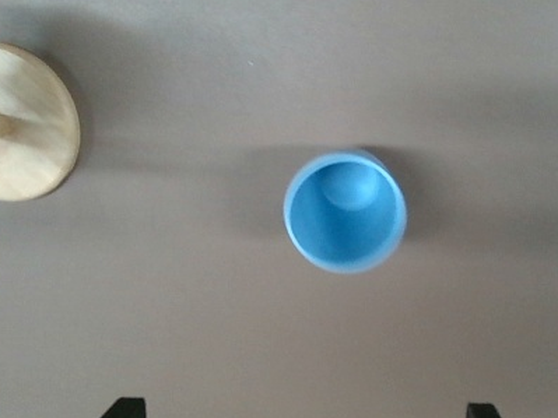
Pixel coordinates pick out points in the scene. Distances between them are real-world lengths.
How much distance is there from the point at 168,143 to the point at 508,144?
0.28 m

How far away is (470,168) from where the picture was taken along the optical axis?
0.43 meters

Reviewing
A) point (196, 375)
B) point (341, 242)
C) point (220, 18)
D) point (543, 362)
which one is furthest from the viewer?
point (196, 375)

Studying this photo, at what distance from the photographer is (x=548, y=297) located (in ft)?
1.48

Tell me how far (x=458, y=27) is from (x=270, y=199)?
20.5 centimetres

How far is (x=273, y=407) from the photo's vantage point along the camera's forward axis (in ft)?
1.72

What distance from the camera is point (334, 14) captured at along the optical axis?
0.42 metres

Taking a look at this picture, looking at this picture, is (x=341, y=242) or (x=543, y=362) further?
(x=543, y=362)

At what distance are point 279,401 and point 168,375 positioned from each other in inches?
4.32

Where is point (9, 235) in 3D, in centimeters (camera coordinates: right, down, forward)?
(-24.3, 2.5, 51.9)

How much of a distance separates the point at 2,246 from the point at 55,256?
0.05 m

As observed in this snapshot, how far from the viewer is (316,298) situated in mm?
488

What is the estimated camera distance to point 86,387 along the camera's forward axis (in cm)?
55.1

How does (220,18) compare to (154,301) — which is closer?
(220,18)

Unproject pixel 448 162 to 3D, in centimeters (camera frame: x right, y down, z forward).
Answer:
(14.0, -3.8, 43.7)

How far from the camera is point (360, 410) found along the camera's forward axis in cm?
51.1

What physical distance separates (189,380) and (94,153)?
23.0 centimetres

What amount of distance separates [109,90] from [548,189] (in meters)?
0.37

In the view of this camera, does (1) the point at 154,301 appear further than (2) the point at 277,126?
Yes

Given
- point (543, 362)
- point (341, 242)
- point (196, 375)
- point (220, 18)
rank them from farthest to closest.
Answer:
point (196, 375), point (543, 362), point (220, 18), point (341, 242)

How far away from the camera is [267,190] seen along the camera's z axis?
46.8 centimetres

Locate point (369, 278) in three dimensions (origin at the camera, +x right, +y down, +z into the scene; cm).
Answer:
(8.1, 6.2, 47.5)

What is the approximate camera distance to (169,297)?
51.0cm
